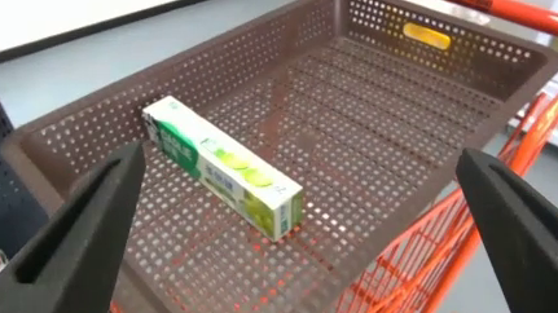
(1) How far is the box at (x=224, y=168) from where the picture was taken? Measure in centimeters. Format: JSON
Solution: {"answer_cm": 40.7}
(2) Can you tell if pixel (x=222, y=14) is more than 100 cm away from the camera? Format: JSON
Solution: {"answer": true}
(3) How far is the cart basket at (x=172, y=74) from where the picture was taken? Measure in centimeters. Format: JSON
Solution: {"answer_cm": 51.1}
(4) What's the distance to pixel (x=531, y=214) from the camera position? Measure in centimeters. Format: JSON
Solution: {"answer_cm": 9.7}
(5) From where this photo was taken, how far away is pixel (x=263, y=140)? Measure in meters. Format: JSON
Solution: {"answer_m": 0.508}
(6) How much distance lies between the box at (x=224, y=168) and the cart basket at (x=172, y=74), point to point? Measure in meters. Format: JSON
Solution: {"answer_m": 0.169}
